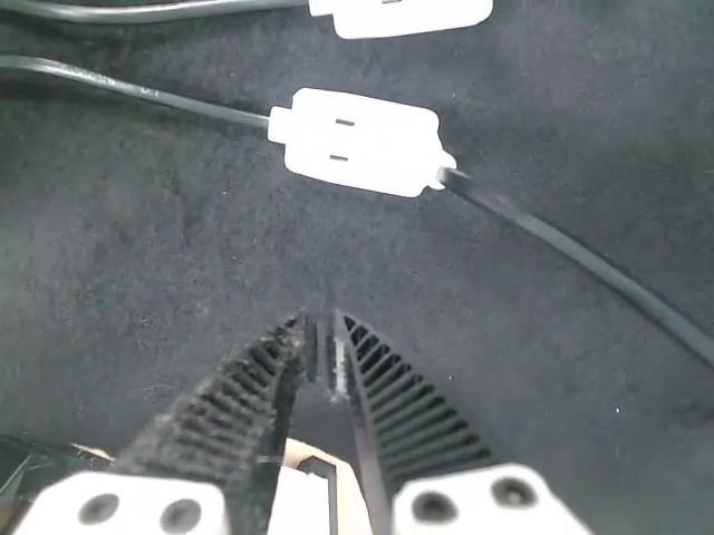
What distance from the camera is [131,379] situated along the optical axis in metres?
0.223

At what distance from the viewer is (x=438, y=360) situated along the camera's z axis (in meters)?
0.219

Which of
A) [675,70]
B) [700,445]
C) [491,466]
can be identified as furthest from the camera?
[700,445]

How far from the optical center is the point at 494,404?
22.5 centimetres

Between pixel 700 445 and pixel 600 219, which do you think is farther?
pixel 700 445

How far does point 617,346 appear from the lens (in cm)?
21.4

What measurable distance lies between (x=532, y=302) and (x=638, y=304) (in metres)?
0.043

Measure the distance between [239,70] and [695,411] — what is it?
0.239 metres

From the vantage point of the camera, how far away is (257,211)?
196mm

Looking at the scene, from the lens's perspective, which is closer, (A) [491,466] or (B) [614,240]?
(A) [491,466]

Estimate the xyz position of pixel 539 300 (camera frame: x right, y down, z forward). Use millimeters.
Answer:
(77, 16, 208)

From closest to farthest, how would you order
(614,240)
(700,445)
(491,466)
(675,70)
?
(491,466) < (675,70) < (614,240) < (700,445)

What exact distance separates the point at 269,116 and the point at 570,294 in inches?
5.43

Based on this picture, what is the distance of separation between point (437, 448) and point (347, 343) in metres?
0.038

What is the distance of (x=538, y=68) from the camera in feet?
0.580

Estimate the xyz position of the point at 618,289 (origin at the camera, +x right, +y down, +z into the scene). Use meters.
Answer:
(0.108, 0.012, 0.205)

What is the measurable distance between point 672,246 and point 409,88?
0.120 m

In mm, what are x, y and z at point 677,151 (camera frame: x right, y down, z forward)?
(120, -40, 186)

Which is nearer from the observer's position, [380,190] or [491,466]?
[491,466]

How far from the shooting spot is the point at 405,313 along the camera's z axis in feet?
0.692

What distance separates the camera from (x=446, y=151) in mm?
187

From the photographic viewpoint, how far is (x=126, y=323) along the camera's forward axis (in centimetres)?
21.3

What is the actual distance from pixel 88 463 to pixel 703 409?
0.280 meters
